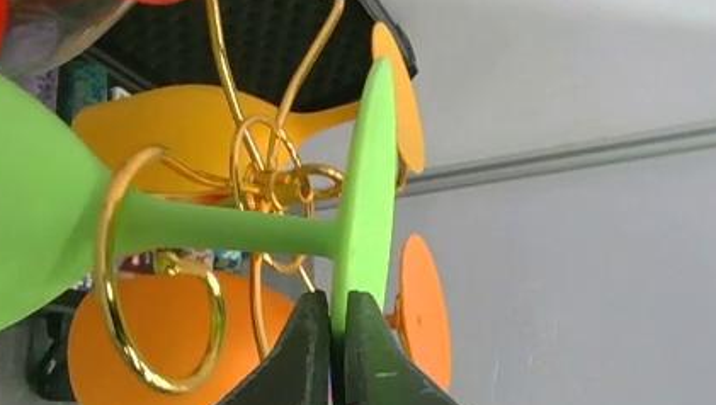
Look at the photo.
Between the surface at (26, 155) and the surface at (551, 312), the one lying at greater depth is the surface at (551, 312).
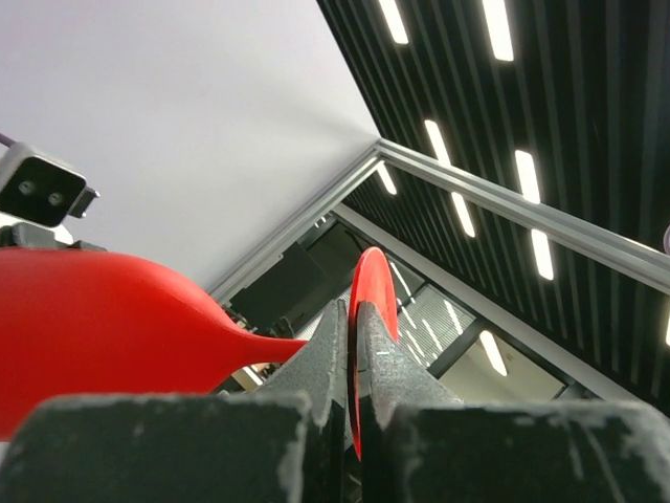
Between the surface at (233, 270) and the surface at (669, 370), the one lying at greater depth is the surface at (669, 370).
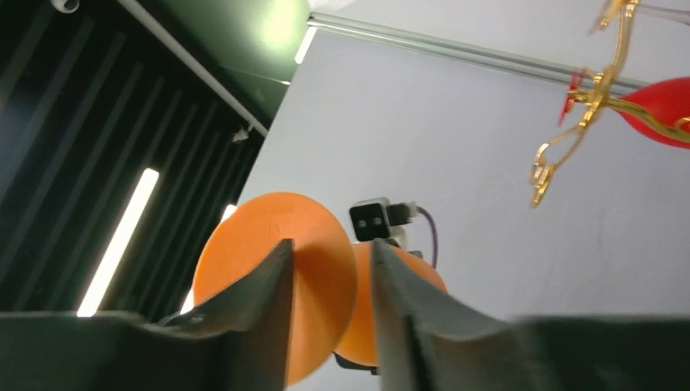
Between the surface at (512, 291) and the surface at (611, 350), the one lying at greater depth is the surface at (512, 291).
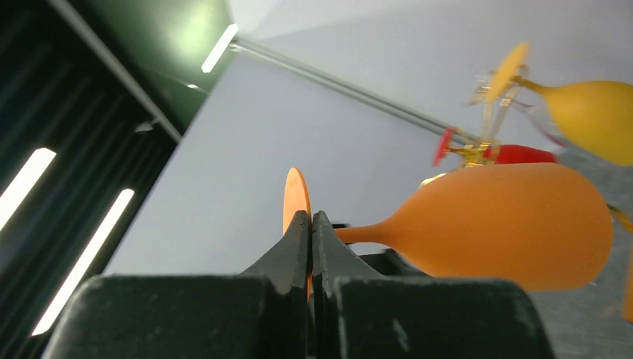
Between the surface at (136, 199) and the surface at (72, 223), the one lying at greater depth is the surface at (136, 199).
